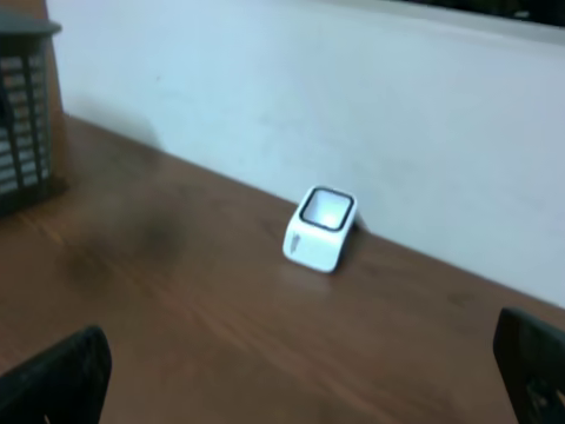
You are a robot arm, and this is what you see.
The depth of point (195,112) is 80.1 centimetres.
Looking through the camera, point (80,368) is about 8.3 centimetres away.
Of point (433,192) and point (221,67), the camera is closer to point (433,192).
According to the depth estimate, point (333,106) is 64.6 centimetres from the camera.
